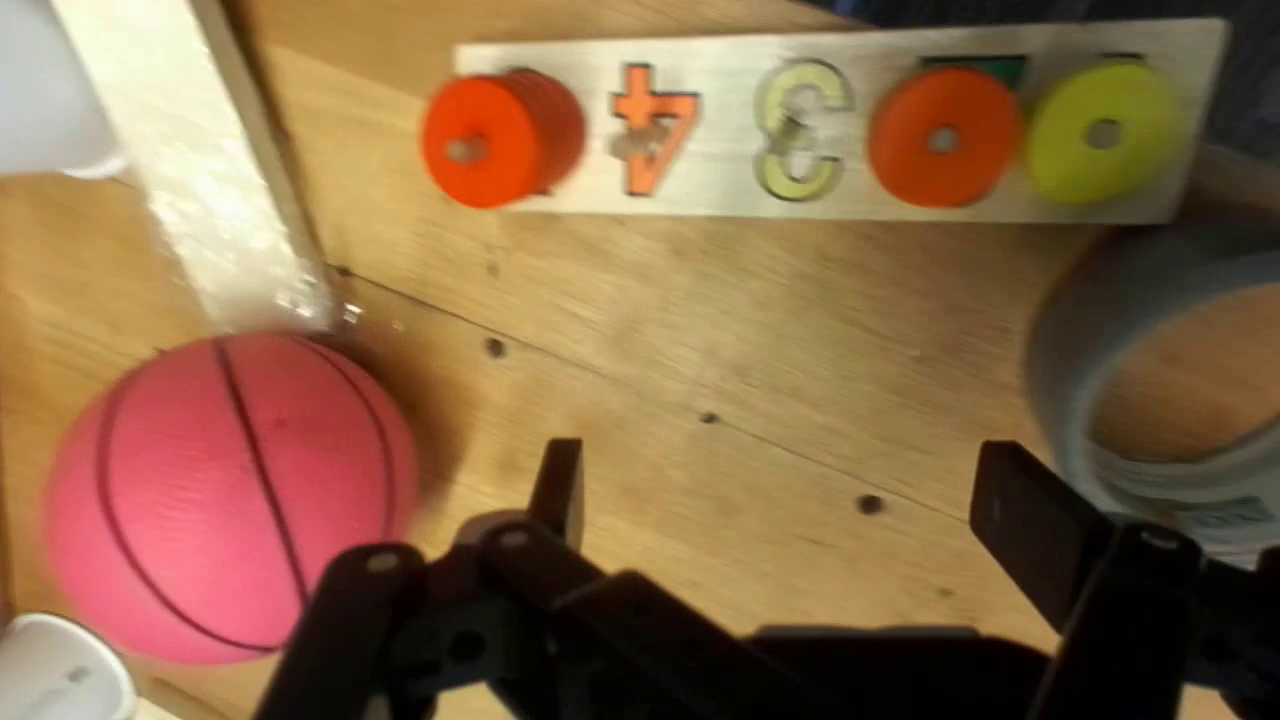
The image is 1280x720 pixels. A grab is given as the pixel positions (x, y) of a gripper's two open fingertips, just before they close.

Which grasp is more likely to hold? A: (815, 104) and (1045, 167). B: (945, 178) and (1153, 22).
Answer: A

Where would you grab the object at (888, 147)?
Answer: [[845, 196], [1030, 48]]

